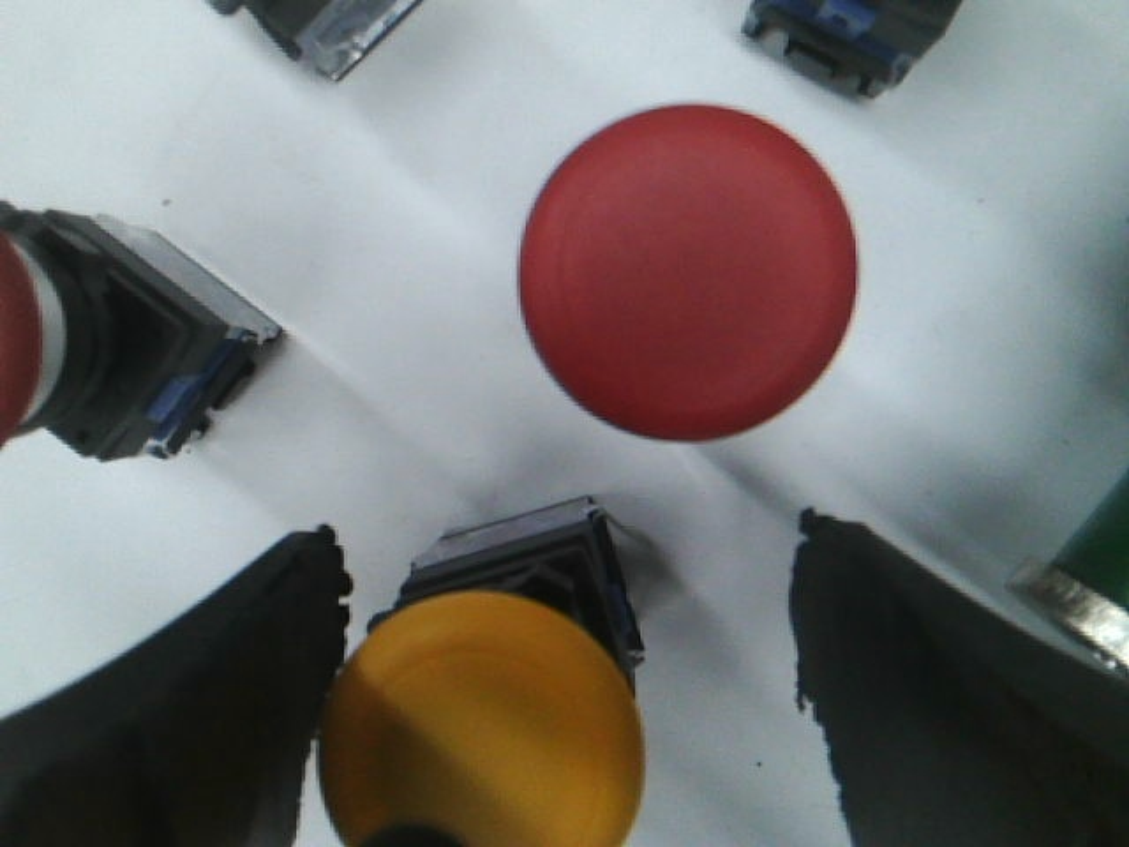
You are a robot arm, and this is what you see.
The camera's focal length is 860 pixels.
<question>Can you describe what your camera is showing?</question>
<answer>Two dark gripper fingers reach over a white surface holding a red disc, an orange round-topped object, several dark blocky objects and a green object at the right edge.</answer>
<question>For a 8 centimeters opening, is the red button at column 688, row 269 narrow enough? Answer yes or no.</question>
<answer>Yes.</answer>
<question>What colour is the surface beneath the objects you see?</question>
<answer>White</answer>
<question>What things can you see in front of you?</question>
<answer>A red disc, an orange round-topped object, dark blocky objects, a partly visible red round object, a green object with a silvery end, and dark gripper fingers</answer>
